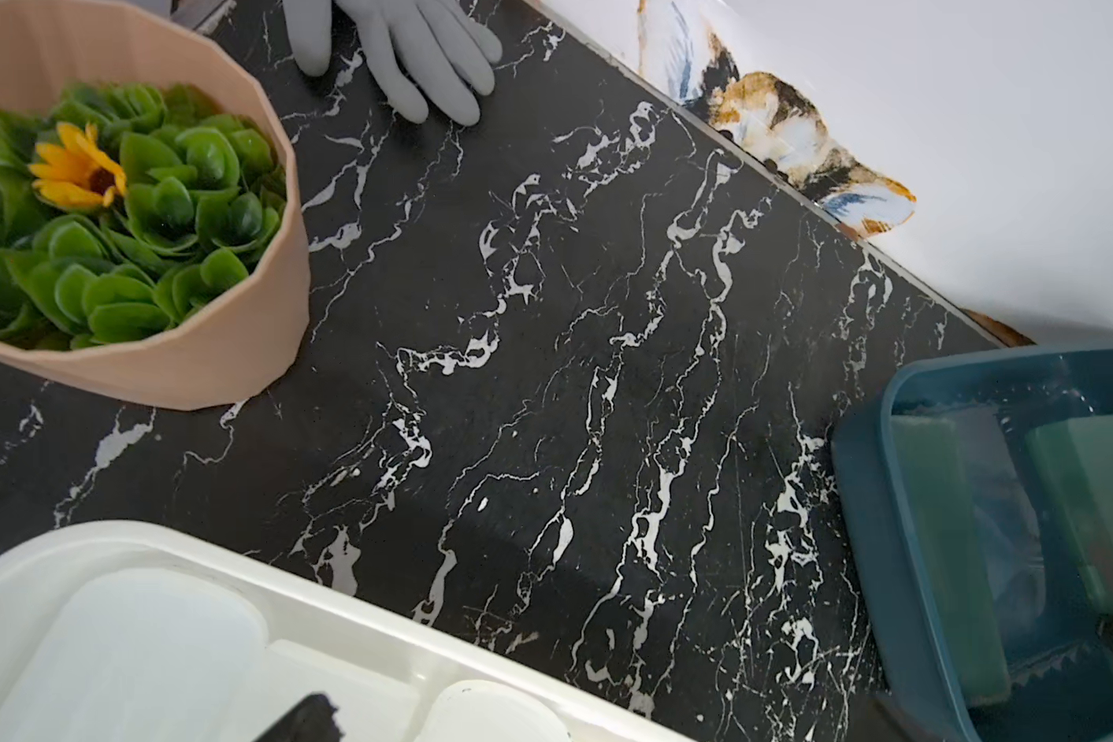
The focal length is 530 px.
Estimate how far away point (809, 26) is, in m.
0.404
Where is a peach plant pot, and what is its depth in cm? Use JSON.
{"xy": [104, 209], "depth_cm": 18.3}
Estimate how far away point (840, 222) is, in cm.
50.1
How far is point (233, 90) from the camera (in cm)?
21.7
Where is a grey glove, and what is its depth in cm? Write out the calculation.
Pixel: (398, 35)
Edge pixels: (289, 44), (501, 44)
Apparent size = 501 - 289 = 212 px
Actual size ~ 13.6 cm
Depth = focal length * actual size / apparent size = 530 * 13.6 / 212 = 34.0 cm
